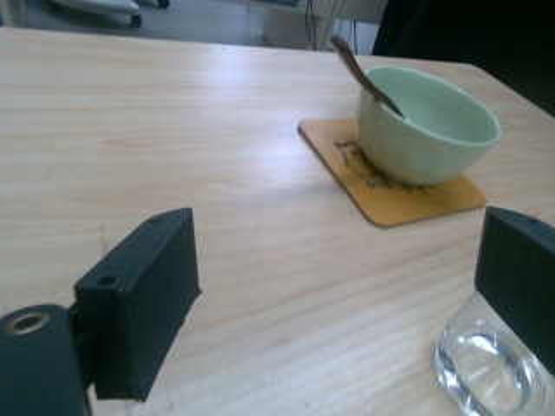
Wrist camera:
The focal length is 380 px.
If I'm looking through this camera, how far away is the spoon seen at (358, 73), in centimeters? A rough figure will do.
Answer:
The camera is 23 cm from the spoon seen at (358, 73).
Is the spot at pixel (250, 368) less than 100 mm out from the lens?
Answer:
Nope
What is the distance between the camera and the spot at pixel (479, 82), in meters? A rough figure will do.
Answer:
Depth: 0.59 m.
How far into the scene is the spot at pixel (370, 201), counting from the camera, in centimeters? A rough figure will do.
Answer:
The camera is 29 cm from the spot at pixel (370, 201).
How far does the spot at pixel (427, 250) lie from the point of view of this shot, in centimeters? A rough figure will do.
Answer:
The spot at pixel (427, 250) sits about 27 cm away.
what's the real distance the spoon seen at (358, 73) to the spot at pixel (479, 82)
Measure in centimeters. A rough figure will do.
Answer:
Straight line: 47 cm.
